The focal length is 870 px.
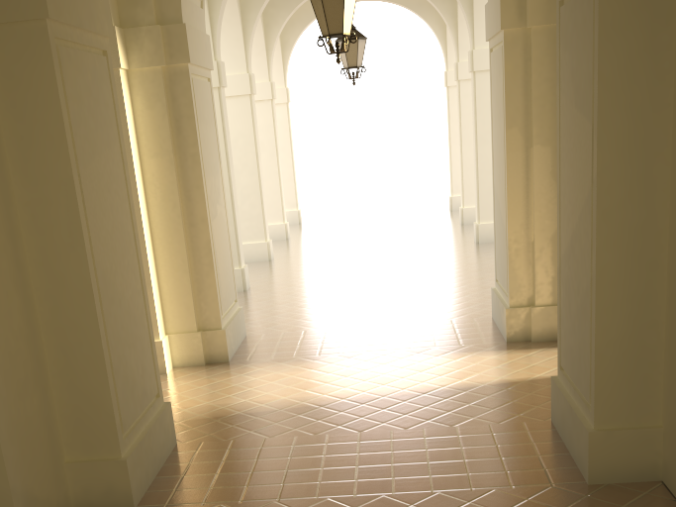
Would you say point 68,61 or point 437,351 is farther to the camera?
point 437,351

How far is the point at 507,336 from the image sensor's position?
10798 mm

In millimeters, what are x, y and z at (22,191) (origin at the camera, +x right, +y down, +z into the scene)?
(-2249, -433, 6304)

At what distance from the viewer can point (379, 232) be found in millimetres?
23546

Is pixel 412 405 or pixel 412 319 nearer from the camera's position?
pixel 412 405

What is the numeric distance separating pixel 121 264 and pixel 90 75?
1442mm

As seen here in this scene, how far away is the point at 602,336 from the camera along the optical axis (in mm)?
6249

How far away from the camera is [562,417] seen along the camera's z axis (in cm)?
728

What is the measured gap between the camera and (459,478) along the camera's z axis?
6659 mm

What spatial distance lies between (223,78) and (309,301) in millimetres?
4237

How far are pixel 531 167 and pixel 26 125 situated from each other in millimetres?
6189

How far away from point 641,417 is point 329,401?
139 inches

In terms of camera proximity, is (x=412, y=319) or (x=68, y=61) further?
(x=412, y=319)

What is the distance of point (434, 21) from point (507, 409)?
20.1 metres

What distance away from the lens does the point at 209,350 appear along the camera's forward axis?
11.0 m

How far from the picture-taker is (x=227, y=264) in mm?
11796

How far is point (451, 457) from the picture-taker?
7.11 m

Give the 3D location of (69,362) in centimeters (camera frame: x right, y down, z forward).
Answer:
(-203, 81, 647)

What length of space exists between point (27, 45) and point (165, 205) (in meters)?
4.63

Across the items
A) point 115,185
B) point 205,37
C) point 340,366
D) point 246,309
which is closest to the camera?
point 115,185

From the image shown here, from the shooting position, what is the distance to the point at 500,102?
10897 millimetres

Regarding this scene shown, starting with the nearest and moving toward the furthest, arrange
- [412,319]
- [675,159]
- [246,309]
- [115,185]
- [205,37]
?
[675,159]
[115,185]
[205,37]
[412,319]
[246,309]

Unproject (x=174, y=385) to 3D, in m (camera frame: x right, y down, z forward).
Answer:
(-1.93, 1.54, 10.10)
